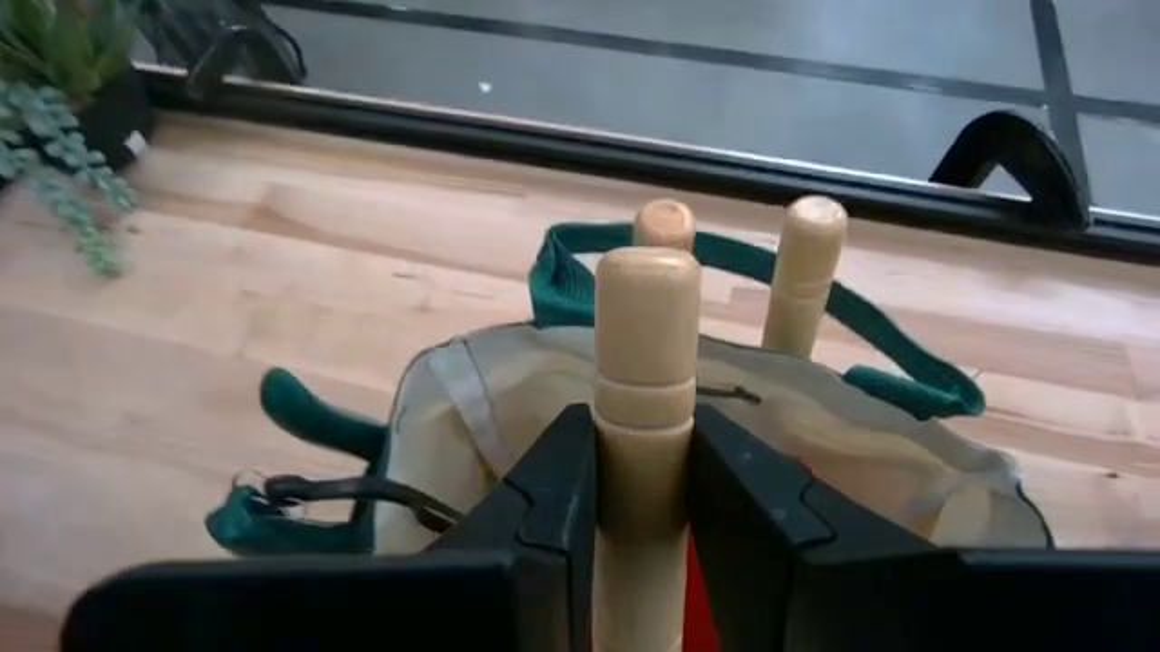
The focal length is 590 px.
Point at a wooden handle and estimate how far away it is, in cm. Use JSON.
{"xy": [811, 234], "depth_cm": 16.5}
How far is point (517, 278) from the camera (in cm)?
37.2
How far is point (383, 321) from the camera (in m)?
0.359
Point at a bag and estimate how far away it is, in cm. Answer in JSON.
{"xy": [490, 386], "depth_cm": 17.6}
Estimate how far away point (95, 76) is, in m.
0.375
